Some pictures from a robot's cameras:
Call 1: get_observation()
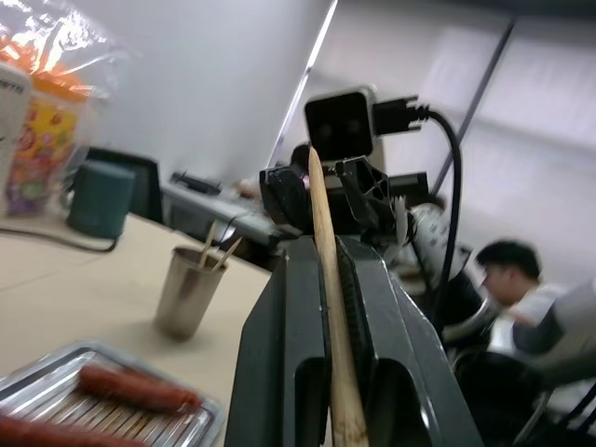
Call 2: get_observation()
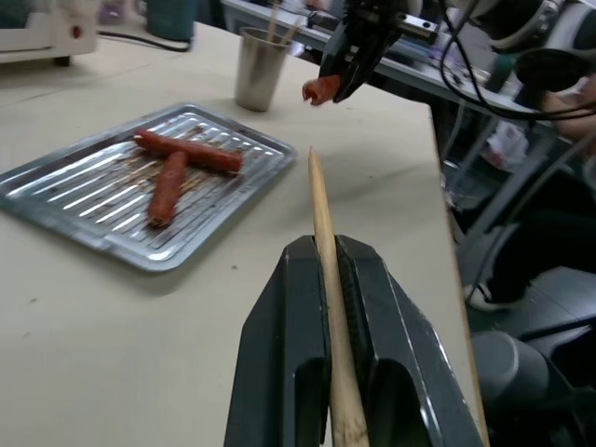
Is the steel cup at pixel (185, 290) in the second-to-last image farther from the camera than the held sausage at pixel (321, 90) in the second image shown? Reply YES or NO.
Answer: YES.
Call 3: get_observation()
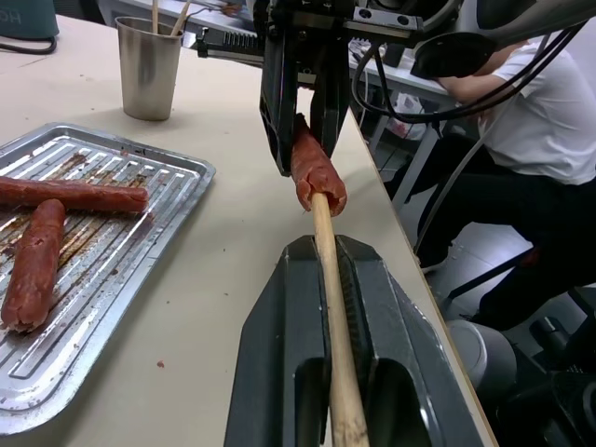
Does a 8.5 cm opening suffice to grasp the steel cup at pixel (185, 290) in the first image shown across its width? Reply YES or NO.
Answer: YES.
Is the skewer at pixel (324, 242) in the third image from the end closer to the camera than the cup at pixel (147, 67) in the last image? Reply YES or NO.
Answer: YES.
